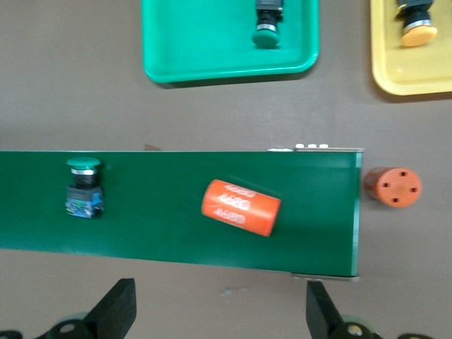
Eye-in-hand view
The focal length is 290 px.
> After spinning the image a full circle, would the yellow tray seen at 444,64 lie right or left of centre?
right
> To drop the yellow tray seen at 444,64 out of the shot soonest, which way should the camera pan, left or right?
left
